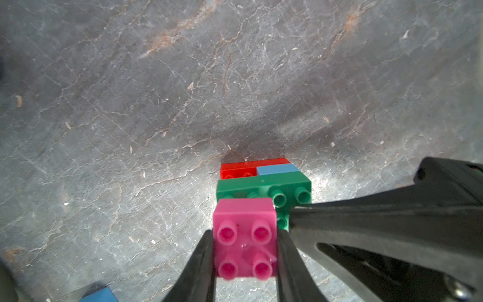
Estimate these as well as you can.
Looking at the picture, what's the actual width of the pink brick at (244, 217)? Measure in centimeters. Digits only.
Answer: 3.0
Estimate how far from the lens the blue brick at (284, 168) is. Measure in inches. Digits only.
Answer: 5.2
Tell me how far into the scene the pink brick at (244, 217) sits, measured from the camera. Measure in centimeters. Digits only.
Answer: 8.1
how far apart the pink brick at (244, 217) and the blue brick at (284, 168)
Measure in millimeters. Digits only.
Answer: 63
